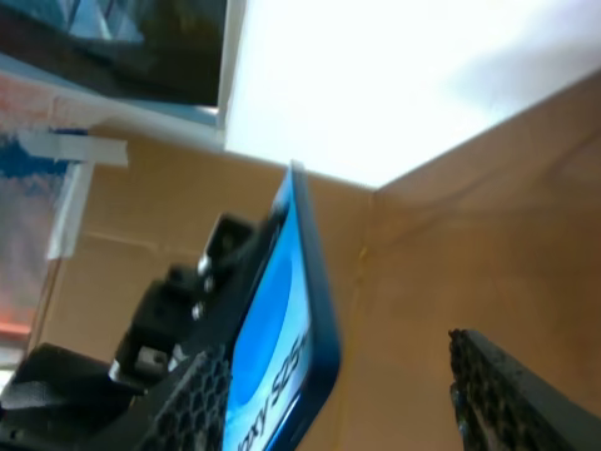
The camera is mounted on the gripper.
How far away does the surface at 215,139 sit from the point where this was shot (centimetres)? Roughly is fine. 84 centimetres or so.
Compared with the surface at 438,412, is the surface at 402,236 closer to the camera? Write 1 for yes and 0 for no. 0
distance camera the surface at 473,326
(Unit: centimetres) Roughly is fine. I'd say 49 centimetres.
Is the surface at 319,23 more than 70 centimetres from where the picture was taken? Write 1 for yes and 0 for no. 0
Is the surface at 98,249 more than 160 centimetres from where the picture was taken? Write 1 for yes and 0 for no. 0
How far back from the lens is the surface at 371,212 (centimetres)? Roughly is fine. I'd estimate 92 centimetres.
